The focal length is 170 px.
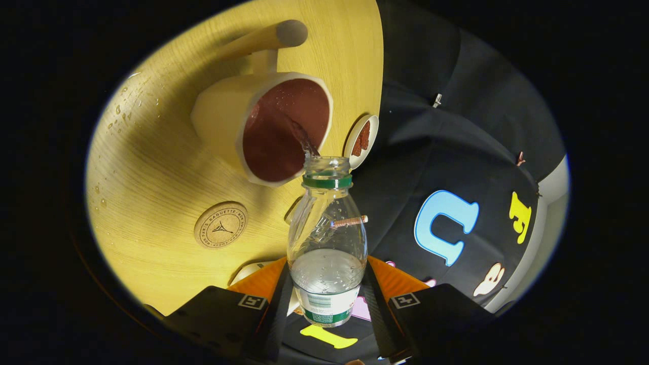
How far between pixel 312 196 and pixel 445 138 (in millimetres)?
906

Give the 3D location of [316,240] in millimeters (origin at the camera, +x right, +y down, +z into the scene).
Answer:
(-7, 36, 98)

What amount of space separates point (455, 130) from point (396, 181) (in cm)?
53.0

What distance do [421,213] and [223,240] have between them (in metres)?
0.64

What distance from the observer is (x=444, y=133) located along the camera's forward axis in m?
0.68

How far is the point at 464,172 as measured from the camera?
0.59 m

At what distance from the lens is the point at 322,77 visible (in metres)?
0.22

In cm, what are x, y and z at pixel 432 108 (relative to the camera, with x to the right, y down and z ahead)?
(57.4, -51.2, 68.1)

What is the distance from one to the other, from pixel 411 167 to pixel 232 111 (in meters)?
0.72

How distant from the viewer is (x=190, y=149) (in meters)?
0.12

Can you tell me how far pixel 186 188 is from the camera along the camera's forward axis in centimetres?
13.4

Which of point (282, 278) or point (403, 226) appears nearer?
point (282, 278)

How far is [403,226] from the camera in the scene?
1.860ft

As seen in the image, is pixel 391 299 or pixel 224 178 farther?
pixel 224 178

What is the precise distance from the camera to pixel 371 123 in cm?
49.3

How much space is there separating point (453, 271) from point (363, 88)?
82.1 cm

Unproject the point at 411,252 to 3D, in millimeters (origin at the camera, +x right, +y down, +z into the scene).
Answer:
(310, 272, 524)

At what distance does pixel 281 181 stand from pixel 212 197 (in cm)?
13.3

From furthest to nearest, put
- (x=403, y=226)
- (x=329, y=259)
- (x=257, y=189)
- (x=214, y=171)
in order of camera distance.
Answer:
1. (x=403, y=226)
2. (x=257, y=189)
3. (x=214, y=171)
4. (x=329, y=259)

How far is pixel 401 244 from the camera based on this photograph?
544mm

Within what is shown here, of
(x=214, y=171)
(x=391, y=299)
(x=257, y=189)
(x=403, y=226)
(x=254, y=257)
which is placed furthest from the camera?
(x=403, y=226)

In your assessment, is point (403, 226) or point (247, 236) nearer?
point (247, 236)

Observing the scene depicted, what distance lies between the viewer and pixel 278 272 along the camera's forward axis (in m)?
0.11
